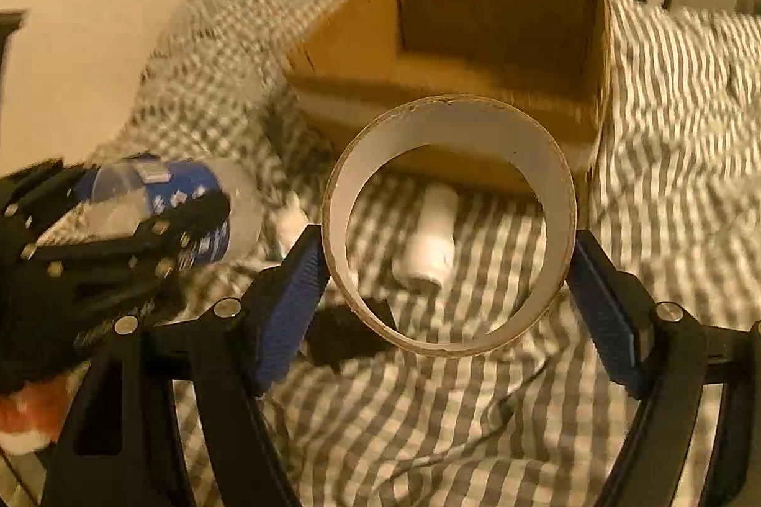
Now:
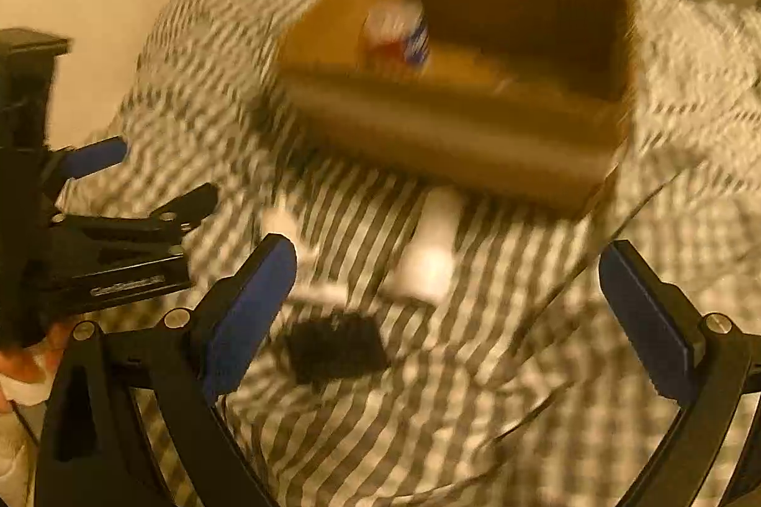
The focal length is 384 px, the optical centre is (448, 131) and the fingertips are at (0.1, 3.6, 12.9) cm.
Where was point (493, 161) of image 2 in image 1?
[484, 158]
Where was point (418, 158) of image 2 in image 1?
[416, 159]
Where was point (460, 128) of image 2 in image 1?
[453, 128]
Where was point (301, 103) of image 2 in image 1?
[308, 112]
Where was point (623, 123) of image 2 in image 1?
[602, 119]
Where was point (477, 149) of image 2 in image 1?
[469, 147]
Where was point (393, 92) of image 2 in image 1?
[392, 99]
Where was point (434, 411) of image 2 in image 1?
[445, 379]
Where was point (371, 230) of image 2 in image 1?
[377, 225]
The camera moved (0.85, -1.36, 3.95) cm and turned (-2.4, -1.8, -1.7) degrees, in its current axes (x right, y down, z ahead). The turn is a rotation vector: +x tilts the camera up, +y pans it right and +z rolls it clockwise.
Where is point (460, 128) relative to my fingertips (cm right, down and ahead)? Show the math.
Same point in image 1: (453, 128)
Lens distortion: small
Without the rotation = (453, 128) rotated by (2.4, 1.8, 1.7) degrees = (465, 112)
Parallax in y = 112 - 128 = -16 px
Pixels from centre = 112 - 131 = -19 px
Depth = (focal length · move down - pixels from centre · move ahead) / parallax = (384 · (-1.36) - (-19) · 3.95) / (-16) = (-522.24 - (-75.05)) / (-16) = -447.19 / (-16) = 27.9 cm
Right of the camera = (x - centre x) · depth / focal length = (460 - 448) · 27.9 / 384 = 0.9 cm
Down from the camera = (y - centre y) · depth / focal length = (128 - 131) · 27.9 / 384 = -0.2 cm
From the fingertips = (right, down, depth) - fingertips = (0.9, -0.2, 27.9) - (0.1, 3.6, 12.9) = (0.8, -3.8, 15.0) cm
If I closed now, would that point be between the fingertips? no
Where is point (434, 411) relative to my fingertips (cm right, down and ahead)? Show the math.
Same point in image 1: (445, 379)
Lens distortion: too large to triangulate
Estimated depth ≈ 19.0 cm
Right of the camera ≈ -0.9 cm
Down from the camera ≈ 17.3 cm
From the fingertips = (right, down, depth) - fingertips = (-0.9, 17.3, 19.0) - (0.1, 3.6, 12.9) = (-1.0, 13.7, 6.1) cm
If I closed now, would that point be between the fingertips? no
